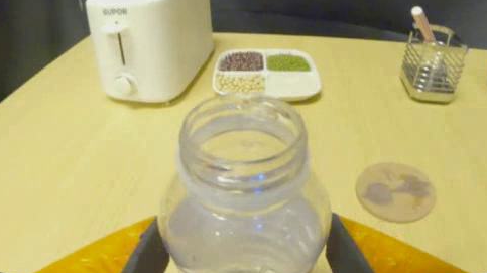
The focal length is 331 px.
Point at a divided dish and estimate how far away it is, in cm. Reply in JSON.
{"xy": [266, 73], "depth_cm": 46.5}
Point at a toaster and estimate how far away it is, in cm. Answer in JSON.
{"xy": [150, 35], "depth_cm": 35.4}
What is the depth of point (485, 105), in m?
0.420
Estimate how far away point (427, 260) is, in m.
0.096
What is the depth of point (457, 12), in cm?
70.5
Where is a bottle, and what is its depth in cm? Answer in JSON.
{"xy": [245, 224], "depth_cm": 10.2}
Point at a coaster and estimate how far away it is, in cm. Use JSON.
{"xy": [394, 193], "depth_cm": 27.7}
